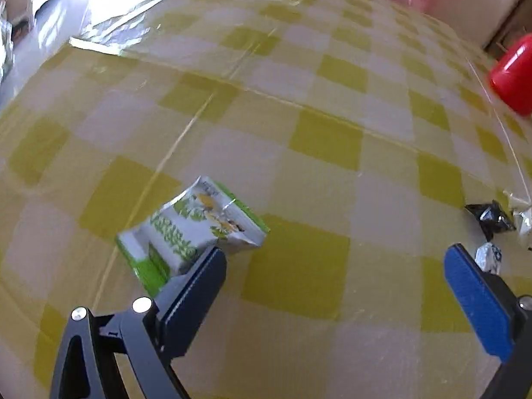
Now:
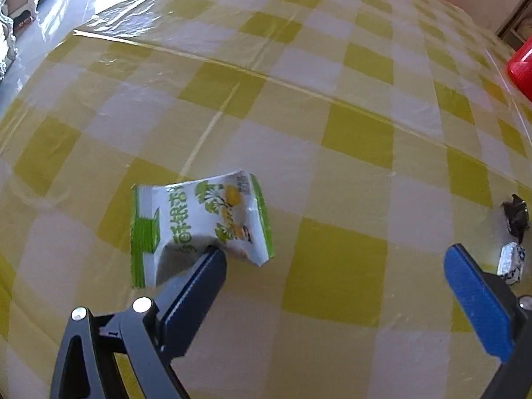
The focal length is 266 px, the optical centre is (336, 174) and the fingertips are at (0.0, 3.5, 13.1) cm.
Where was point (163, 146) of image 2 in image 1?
[142, 146]
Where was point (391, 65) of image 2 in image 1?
[367, 76]
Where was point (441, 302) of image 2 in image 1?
[409, 299]
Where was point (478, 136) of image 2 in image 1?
[453, 142]
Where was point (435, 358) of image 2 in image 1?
[403, 356]
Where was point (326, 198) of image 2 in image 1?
[291, 196]
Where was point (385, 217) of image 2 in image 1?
[349, 216]
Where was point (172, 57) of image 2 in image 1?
[156, 67]
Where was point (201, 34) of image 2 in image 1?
[184, 47]
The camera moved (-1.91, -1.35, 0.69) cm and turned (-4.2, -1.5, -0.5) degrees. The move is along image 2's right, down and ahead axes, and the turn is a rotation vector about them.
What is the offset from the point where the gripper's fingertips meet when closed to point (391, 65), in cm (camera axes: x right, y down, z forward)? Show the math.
Same point in image 1: (367, 76)
Lens distortion: too large to triangulate
Depth by eye: about 28.5 cm
Right of the camera: about 6.4 cm
Down from the camera: about -12.5 cm
From the fingertips = (right, down, depth) - fingertips = (6.4, -12.5, 28.5) - (0.0, 3.5, 13.1) = (6.4, -16.0, 15.4) cm
Between the fingers? no
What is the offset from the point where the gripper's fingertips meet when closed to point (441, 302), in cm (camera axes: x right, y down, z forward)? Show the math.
Same point in image 1: (409, 299)
Lens distortion: too large to triangulate
Depth by eye: about 15.5 cm
Right of the camera: about 7.1 cm
Down from the camera: about 8.7 cm
From the fingertips = (right, down, depth) - fingertips = (7.1, 8.7, 15.5) - (0.0, 3.5, 13.1) = (7.1, 5.2, 2.4) cm
Between the fingers? no
